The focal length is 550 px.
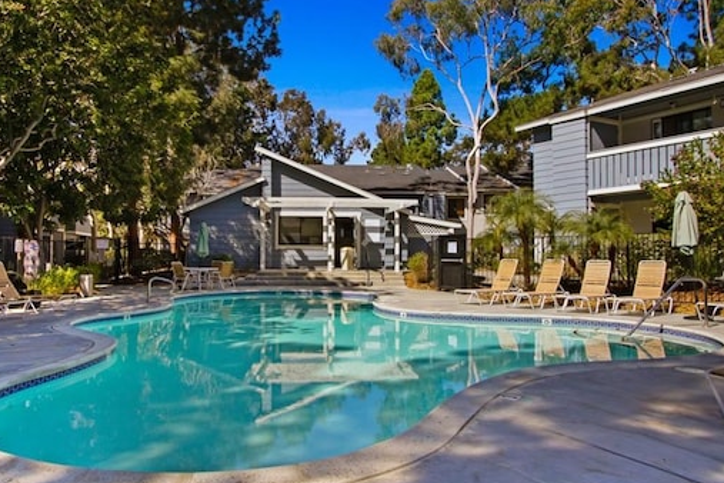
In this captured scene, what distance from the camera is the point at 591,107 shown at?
762 inches

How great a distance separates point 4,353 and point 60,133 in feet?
32.2

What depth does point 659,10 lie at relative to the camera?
3199cm

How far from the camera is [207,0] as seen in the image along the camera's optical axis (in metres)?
25.7

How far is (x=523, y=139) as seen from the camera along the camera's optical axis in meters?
34.2

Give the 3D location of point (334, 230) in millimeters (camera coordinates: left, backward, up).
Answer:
(1277, -25105, 485)

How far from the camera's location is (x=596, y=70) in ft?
102

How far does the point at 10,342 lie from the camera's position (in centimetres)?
841

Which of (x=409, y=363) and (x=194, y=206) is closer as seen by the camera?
(x=409, y=363)

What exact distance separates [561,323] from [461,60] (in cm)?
1955

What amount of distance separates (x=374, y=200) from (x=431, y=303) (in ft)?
31.9

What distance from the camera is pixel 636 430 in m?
4.41

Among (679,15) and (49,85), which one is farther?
(679,15)

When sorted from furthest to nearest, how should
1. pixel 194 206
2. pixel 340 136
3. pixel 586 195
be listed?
pixel 340 136 → pixel 194 206 → pixel 586 195

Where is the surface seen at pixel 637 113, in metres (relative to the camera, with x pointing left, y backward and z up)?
(-9.85, -20.39, 4.58)

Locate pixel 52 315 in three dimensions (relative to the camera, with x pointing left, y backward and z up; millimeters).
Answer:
(7001, -11906, -1662)

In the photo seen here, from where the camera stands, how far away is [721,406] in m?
4.58

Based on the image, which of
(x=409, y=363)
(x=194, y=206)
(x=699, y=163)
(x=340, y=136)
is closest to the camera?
(x=409, y=363)

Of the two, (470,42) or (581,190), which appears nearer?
(581,190)

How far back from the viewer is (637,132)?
69.3 feet

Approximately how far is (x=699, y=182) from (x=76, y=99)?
15938 mm

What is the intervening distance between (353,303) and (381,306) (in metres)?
2.95

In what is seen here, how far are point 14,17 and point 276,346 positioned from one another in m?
10.4
